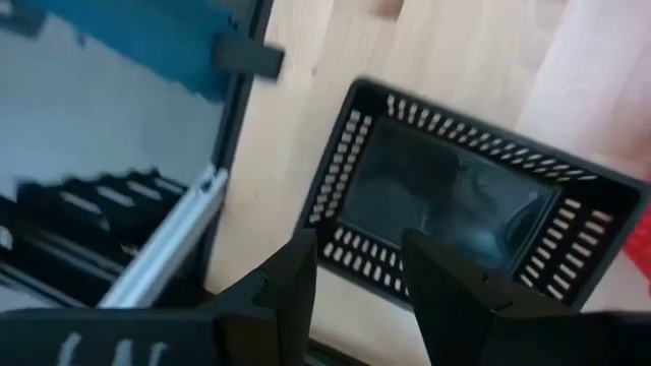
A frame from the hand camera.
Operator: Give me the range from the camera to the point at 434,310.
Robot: Somewhere near 82 millimeters.
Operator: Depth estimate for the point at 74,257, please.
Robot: The point at 74,257 sits about 304 millimeters away.
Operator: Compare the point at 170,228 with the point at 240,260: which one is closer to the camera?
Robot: The point at 170,228 is closer to the camera.
